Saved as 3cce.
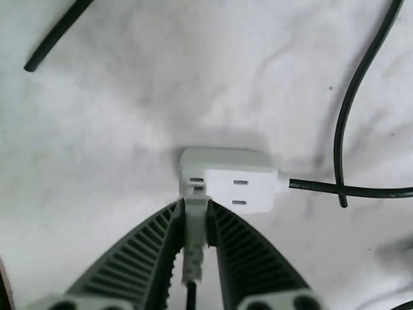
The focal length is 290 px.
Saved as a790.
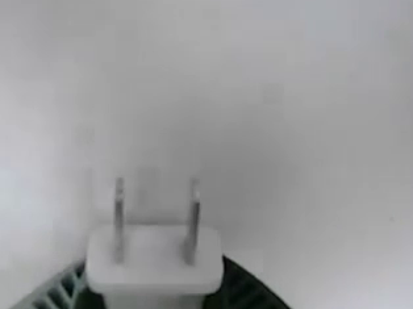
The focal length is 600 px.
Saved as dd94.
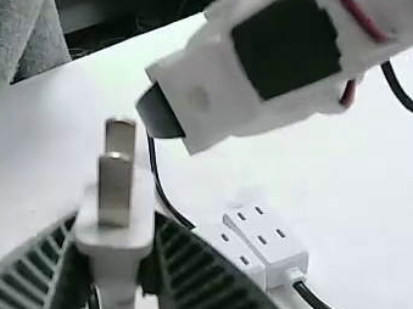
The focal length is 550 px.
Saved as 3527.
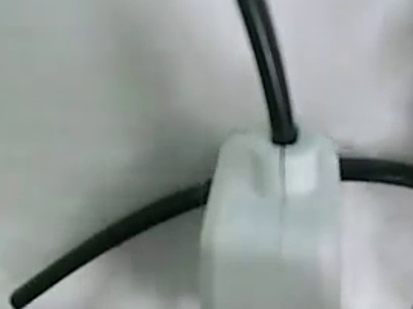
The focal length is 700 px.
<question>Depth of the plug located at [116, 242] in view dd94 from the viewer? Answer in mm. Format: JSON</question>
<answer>{"value_mm": 118}</answer>
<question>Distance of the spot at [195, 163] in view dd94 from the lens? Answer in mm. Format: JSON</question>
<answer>{"value_mm": 369}</answer>
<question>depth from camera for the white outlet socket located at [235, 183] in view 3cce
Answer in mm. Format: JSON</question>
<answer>{"value_mm": 157}</answer>
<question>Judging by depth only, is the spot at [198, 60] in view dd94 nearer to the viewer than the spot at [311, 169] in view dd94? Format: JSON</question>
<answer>{"value": true}</answer>
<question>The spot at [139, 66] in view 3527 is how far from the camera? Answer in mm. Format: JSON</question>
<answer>{"value_mm": 118}</answer>
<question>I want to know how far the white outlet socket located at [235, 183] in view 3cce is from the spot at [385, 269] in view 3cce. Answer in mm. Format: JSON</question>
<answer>{"value_mm": 121}</answer>
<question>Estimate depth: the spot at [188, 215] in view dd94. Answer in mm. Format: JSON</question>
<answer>{"value_mm": 331}</answer>
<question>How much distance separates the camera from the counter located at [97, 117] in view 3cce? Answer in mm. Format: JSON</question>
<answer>{"value_mm": 150}</answer>
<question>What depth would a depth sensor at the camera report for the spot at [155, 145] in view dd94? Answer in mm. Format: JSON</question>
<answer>{"value_mm": 388}</answer>
